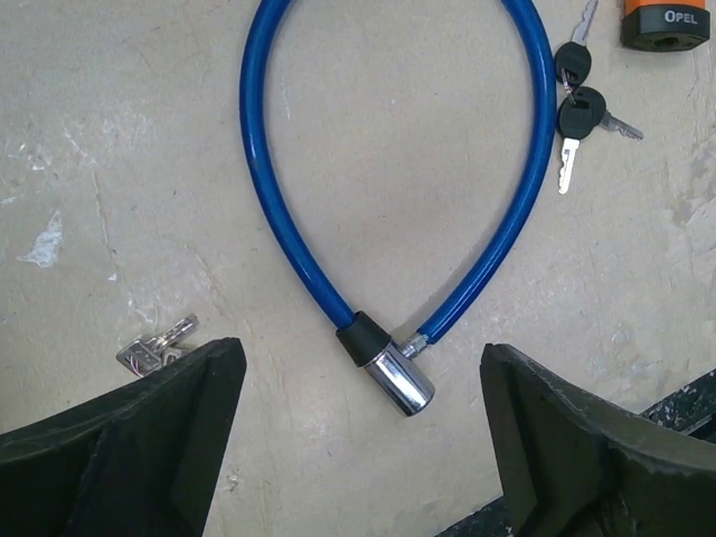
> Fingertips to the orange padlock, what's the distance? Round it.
Approximately 25cm
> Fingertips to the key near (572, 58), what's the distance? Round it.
Approximately 22cm
